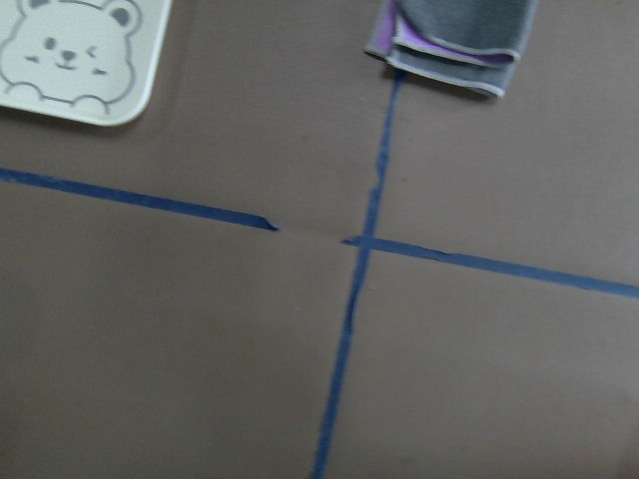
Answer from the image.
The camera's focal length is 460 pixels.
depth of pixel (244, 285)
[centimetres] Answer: 38.0
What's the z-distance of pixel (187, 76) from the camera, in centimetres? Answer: 38.4
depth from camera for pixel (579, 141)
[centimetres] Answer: 39.3
